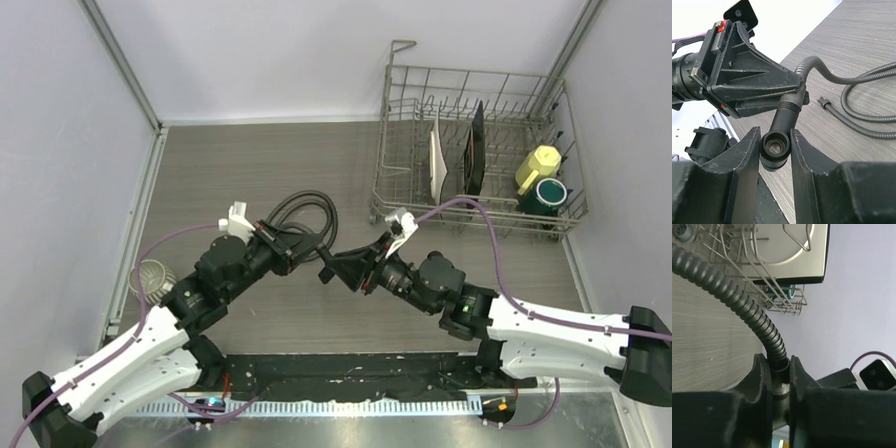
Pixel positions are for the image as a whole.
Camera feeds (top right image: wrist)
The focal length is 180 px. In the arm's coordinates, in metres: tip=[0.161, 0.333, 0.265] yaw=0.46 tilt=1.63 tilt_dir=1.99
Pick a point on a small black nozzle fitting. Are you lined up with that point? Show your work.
Small black nozzle fitting: at (777, 144)
Going straight down, the gripper lands at: (775, 133)
Gap right in the picture ≈ 0.004 m
Gap up in the picture ≈ -0.014 m
Picture right, in the arm's axes = (cos(yaw), sin(yaw)) = (cos(0.46), sin(0.46)) = (0.896, 0.444)
Picture up, in the arm's axes = (-sin(yaw), cos(yaw)) = (-0.444, 0.896)
Move = gap right × picture right + gap up × picture up = 0.004 × (0.896, 0.444) + (-0.014) × (-0.444, 0.896) = (0.010, -0.011) m
Target = tip + move = (0.161, 0.333) + (0.010, -0.011) = (0.171, 0.322) m
Length of the move = √(0.010² + (-0.011)²) = 0.015 m
Lined up (within 0.02 m)? 0.015 < 0.02, so yes
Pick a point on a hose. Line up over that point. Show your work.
Hose: at (880, 117)
Going straight down, the gripper lands at: (775, 133)
Gap right in the picture ≈ 0.095 m
Gap up in the picture ≈ 0.146 m
Picture right, in the arm's axes = (cos(yaw), sin(yaw)) = (cos(0.46), sin(0.46)) = (0.896, 0.444)
Picture up, in the arm's axes = (-sin(yaw), cos(yaw)) = (-0.444, 0.896)
Move = gap right × picture right + gap up × picture up = 0.095 × (0.896, 0.444) + 0.146 × (-0.444, 0.896) = (0.020, 0.173) m
Target = tip + move = (0.161, 0.333) + (0.020, 0.173) = (0.181, 0.506) m
Length of the move = √(0.020² + 0.173²) = 0.174 m
Lined up already (within 0.02 m)? 0.174 ≥ 0.02, so no
